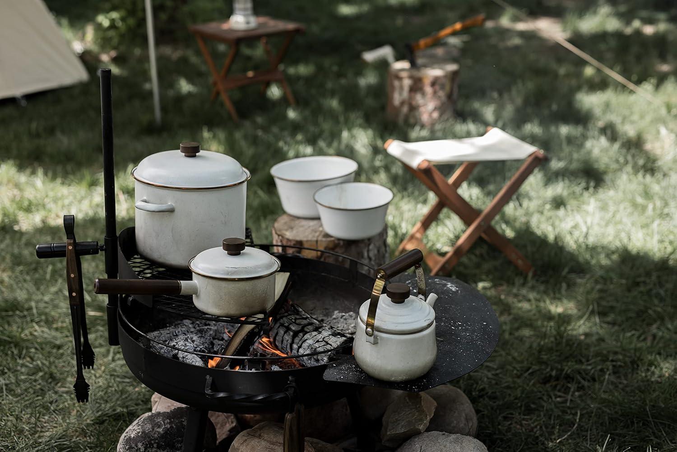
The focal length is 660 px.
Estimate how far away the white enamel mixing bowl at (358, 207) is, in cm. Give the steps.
Opposite edges: (313, 198), (393, 198)
True size ≈ 35.5 cm
Size in pixels = 393 − 313 = 80 px
Depth = focal length × true size ÷ size in pixels = 660 × 35.5 ÷ 80 = 292.9 cm
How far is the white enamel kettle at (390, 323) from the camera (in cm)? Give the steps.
Opposite edges: (401, 254), (399, 382)
True size ≈ 35.1 cm
Size in pixels = √((401 − 399)² + (382 − 254)²) = 128 px
Depth = focal length × true size ÷ size in pixels = 660 × 35.1 ÷ 128 = 181.0 cm
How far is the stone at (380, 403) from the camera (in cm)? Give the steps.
Opposite edges: (360, 392), (402, 392)
True size ≈ 16.1 cm
Size in pixels = 402 − 360 = 42 px
Depth = focal length × true size ÷ size in pixels = 660 × 16.1 ÷ 42 = 253.0 cm
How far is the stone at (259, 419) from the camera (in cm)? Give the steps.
Opposite edges: (236, 419), (284, 418)
True size ≈ 17.3 cm
Size in pixels = √((284 − 236)² + (419 − 418)²) = 48 px
Depth = focal length × true size ÷ size in pixels = 660 × 17.3 ÷ 48 = 237.9 cm
